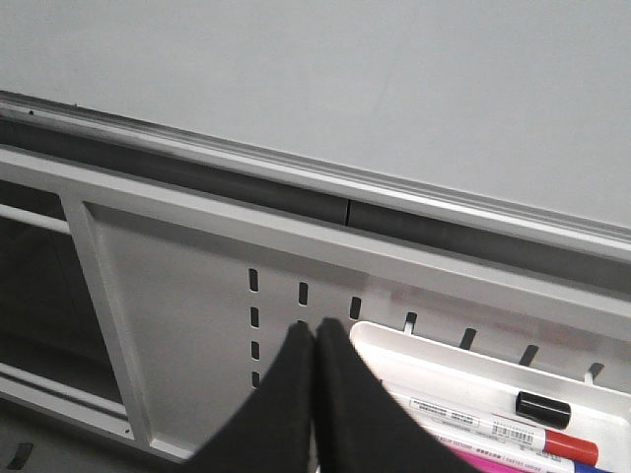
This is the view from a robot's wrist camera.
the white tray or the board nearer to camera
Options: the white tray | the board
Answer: the board
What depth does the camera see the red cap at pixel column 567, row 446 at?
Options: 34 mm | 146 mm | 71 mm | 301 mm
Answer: 301 mm
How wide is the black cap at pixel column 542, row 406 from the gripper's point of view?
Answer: 17 mm
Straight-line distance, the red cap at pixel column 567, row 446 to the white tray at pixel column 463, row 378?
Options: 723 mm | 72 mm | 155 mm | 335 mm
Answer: 72 mm
